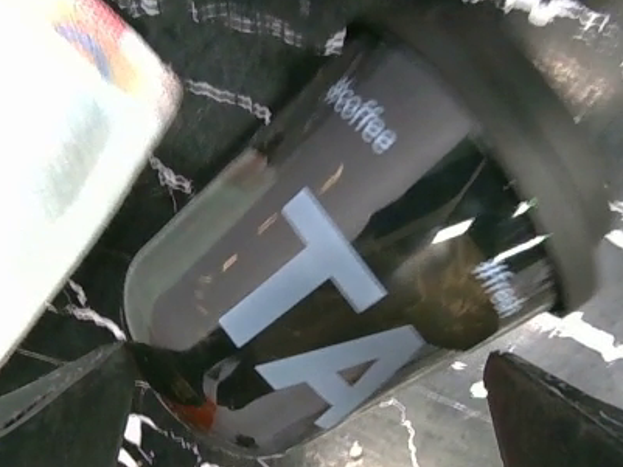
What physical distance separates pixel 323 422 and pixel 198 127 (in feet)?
0.318

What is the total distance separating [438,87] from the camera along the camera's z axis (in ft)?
0.373

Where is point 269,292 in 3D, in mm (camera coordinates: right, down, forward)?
(-9, 13, 128)

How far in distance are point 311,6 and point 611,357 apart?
16.0 centimetres

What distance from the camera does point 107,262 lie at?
0.185m

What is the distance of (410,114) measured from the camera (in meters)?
0.115

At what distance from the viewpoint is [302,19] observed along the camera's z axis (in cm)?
19.2

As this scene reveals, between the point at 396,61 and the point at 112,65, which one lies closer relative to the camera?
the point at 396,61

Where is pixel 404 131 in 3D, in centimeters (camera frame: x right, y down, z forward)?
(1.7, -1.9, 11.5)

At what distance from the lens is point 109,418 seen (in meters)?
0.128

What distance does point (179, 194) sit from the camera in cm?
18.8

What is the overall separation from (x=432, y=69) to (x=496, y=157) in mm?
20

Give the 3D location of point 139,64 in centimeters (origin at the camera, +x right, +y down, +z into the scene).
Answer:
(-4.7, -4.6, 17.0)

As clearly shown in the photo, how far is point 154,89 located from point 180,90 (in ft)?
0.045

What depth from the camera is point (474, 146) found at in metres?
0.113

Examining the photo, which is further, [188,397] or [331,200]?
[188,397]

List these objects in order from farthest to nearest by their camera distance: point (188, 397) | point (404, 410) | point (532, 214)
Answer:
point (404, 410) > point (188, 397) > point (532, 214)

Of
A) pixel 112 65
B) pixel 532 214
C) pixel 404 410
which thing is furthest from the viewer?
pixel 404 410

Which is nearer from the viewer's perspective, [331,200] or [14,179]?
[331,200]

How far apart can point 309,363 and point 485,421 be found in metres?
0.105

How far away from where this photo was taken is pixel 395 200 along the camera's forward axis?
0.118m

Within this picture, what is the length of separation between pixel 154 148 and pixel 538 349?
146 millimetres

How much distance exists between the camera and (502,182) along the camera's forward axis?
113 millimetres
